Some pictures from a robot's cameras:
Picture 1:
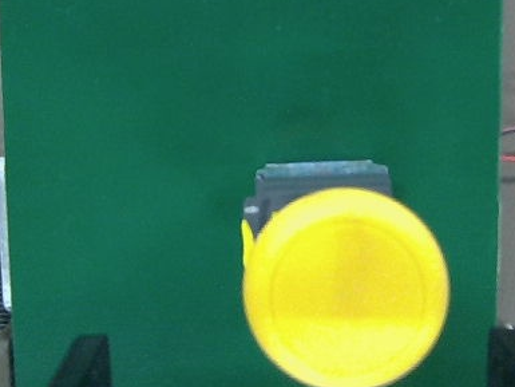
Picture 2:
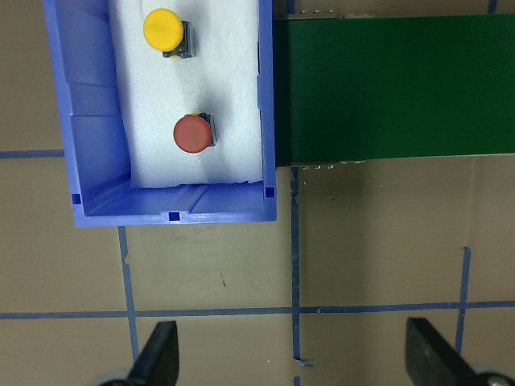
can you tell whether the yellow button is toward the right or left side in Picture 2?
left
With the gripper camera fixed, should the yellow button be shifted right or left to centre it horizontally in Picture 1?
left
